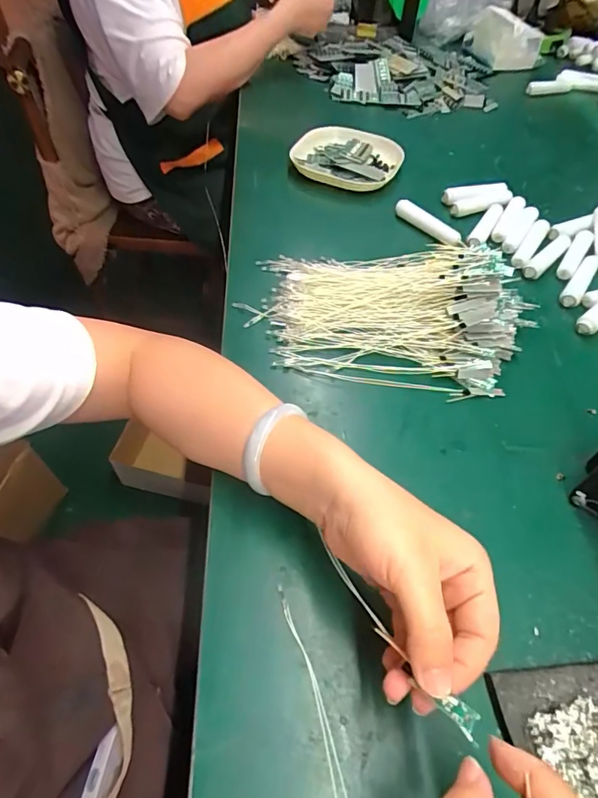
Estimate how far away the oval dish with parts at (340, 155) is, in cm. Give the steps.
Edges: (292, 146), (398, 172)
Physical size ≈ 14.9 cm
Size in pixels = sqrt((398 - 292)^2 + (172 - 146)^2) = 109 px
Focal length ≈ 470 px
Distance from the camera = focal length * physical size / size in pixels = 470 * 14.9 / 109 = 64.2 cm
